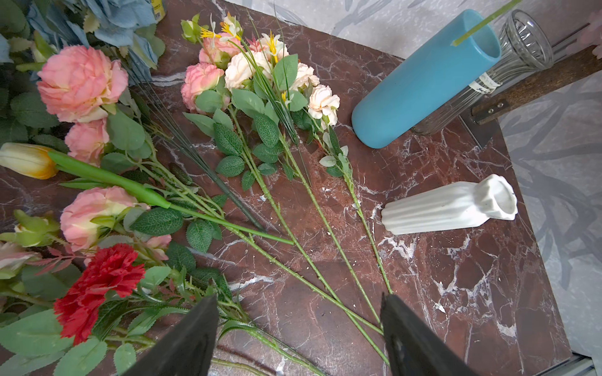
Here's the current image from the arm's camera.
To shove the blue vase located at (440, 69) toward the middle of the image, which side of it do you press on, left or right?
right
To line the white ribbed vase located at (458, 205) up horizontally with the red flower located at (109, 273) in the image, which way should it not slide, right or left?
right
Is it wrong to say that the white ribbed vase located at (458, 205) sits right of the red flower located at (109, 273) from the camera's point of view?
no
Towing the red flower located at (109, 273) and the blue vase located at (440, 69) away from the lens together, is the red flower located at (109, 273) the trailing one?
yes
